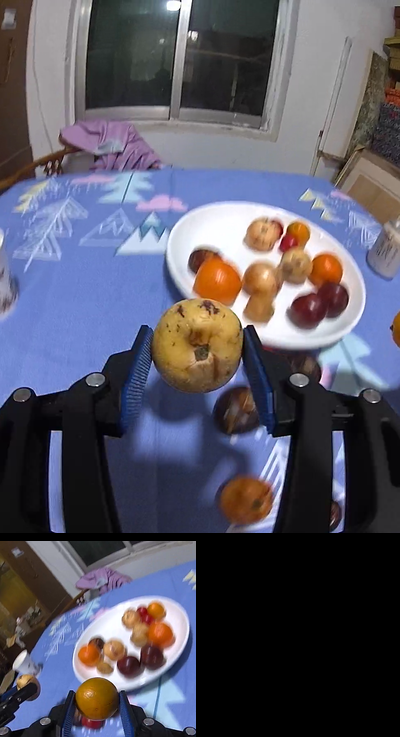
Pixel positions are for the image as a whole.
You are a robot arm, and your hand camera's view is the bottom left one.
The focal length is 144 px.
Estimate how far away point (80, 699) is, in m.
0.111
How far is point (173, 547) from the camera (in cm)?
82.3
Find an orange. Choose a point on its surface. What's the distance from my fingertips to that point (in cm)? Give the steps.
Where the fingertips would meet: at (99, 697), depth ≈ 12.9 cm
Orange: at (97, 698), depth ≈ 10.8 cm
Ahead = object depth - fingertip depth = 10.8 - 12.9 = -2.1 cm
Right of the fingertips ≈ -0.2 cm
Down from the fingertips ≈ -0.5 cm
Straight-line distance = √(ahead² + right² + down²) = √((-2.1)² + (-0.2)² + (-0.5)²) = 2.2 cm
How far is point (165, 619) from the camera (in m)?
0.281
